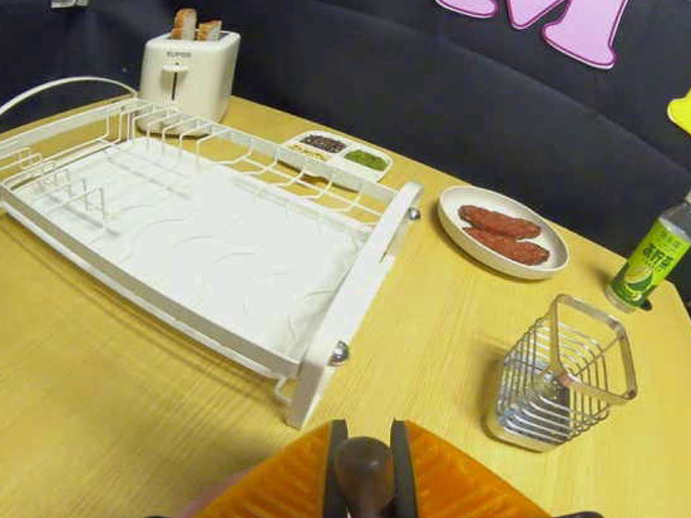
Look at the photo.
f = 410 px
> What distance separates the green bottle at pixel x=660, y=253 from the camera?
Its depth is about 419 millimetres.
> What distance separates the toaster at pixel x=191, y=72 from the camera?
Its depth is about 471 millimetres.
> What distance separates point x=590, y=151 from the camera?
Its depth is about 655 millimetres.
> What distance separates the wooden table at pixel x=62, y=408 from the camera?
Its depth is about 200 millimetres.
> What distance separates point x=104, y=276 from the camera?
Its depth is about 272 millimetres.
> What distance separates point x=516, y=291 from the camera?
Its depth is about 443 millimetres.
